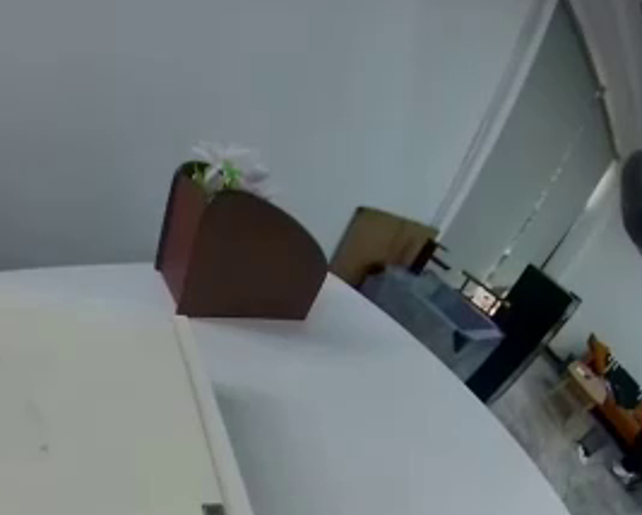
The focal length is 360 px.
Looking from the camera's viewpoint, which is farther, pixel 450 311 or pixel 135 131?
pixel 450 311

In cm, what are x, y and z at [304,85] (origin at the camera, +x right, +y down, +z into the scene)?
(-2.4, -47.0, 106.0)

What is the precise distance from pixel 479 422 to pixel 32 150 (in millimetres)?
915

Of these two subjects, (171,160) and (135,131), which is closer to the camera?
(135,131)

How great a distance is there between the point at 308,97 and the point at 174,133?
0.41 meters

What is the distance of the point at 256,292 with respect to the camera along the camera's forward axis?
1.182ft

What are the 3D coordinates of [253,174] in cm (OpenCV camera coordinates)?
(-5.8, -7.8, 35.2)

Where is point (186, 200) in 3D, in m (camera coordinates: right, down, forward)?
(-0.118, -0.057, 0.332)

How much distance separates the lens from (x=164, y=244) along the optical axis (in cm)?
37.7

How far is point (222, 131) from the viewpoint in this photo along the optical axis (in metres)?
0.96

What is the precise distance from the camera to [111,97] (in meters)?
0.73

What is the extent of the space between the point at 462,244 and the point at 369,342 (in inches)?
85.26

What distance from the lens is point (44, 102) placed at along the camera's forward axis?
630mm

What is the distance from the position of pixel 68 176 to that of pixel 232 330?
2.173 feet

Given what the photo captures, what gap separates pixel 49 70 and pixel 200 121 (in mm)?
367

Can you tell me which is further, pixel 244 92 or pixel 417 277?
pixel 417 277

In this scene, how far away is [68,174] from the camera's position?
0.72 metres

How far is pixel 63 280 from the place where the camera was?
0.30 meters

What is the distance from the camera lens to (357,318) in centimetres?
48.8

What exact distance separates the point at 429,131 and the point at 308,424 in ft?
4.79

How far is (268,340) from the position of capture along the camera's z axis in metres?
0.35

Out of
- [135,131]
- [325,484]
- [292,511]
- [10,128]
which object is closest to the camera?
[292,511]

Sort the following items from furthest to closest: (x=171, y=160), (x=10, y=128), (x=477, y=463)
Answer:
(x=171, y=160), (x=10, y=128), (x=477, y=463)
